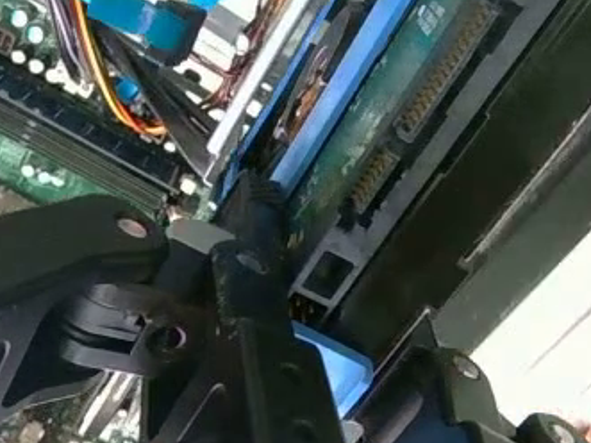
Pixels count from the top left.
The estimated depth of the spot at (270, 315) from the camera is 104 millimetres.
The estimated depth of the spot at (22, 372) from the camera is 94 millimetres.
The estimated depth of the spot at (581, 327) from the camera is 432 millimetres.
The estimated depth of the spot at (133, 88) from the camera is 314 millimetres.
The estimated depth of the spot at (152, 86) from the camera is 295 millimetres.
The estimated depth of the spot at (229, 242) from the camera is 122 millimetres.
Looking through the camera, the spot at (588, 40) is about 112 millimetres away.
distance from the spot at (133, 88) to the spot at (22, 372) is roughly 236 millimetres
